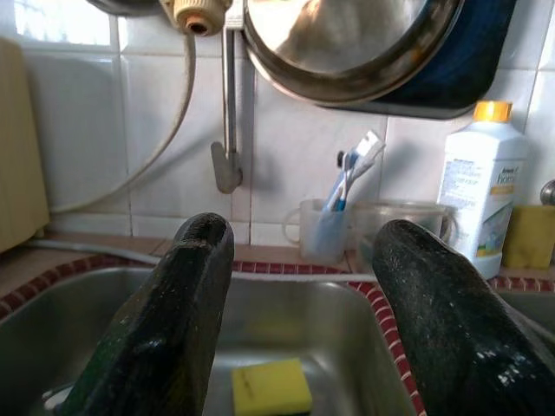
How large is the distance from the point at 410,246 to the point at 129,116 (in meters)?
0.501

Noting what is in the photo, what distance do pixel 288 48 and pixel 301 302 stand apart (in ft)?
1.043

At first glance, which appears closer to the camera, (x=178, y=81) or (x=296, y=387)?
(x=296, y=387)

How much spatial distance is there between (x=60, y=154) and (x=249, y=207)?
0.950ft

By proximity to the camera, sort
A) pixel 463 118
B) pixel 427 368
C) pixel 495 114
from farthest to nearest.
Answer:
1. pixel 463 118
2. pixel 495 114
3. pixel 427 368

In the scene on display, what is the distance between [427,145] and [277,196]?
0.226 meters

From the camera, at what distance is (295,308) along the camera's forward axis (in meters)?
0.464

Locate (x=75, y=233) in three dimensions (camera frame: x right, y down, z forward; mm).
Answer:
(-314, 43, 536)

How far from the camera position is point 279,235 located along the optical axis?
21.02 inches

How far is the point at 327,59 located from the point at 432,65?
12.9 cm

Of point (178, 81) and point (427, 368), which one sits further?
point (178, 81)

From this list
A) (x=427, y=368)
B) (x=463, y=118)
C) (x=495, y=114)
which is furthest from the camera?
(x=463, y=118)

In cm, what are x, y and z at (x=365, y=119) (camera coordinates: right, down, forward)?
(12.0, -12.1, 48.8)

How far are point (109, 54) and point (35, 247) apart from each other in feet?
0.946

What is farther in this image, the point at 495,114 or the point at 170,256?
the point at 495,114

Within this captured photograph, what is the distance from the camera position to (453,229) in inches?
17.32

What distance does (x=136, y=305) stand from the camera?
6.4 centimetres

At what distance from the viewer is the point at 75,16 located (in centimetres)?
47.4

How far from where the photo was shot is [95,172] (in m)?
0.520

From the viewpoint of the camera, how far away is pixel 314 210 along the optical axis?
49.0 cm

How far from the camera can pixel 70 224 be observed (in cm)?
54.1

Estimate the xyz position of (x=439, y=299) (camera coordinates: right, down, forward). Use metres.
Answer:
(0.032, 0.019, 0.069)

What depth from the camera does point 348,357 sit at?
42.9 centimetres
